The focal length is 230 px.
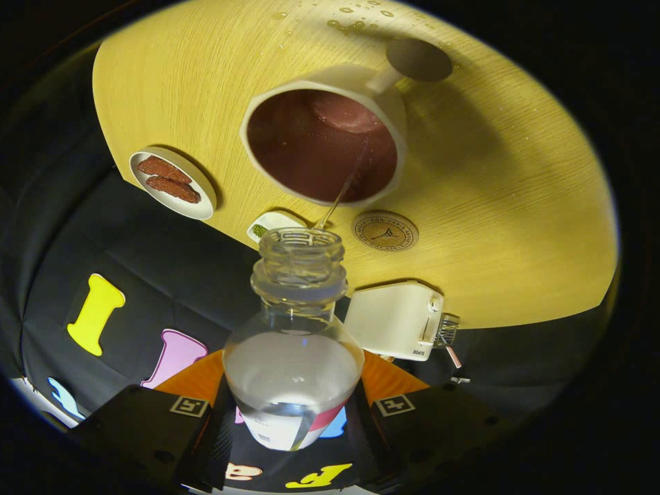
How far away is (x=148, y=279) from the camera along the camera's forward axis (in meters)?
0.503

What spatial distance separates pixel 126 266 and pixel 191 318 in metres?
0.292

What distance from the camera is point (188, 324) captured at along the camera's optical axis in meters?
0.515

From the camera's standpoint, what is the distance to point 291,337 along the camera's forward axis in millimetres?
85

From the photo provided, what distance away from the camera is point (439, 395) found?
0.216ft

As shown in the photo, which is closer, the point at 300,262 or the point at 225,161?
the point at 300,262

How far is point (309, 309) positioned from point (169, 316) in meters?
0.642

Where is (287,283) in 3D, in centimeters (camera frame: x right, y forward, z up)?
(-1.6, 8.1, -1.5)

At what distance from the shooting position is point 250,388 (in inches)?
2.84

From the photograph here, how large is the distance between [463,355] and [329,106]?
1.192 m

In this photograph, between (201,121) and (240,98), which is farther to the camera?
(201,121)

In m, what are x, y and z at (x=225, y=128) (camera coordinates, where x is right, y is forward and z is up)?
(-0.117, 0.213, 0.167)

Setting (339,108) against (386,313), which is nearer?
(339,108)

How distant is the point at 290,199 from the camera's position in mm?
320

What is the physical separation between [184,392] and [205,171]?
35.1 centimetres

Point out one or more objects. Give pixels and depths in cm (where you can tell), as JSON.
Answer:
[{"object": "small white dish", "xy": [269, 225]}, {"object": "white boxy appliance", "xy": [395, 320], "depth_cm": 36.5}, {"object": "small white plate", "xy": [172, 183], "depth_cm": 33.0}, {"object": "yellow wooden table", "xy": [509, 206]}, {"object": "clear plastic bottle", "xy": [294, 344]}, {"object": "round brown coaster", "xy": [385, 232], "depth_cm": 30.7}]

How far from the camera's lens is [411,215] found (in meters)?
0.265

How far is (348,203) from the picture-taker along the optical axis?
0.426 ft
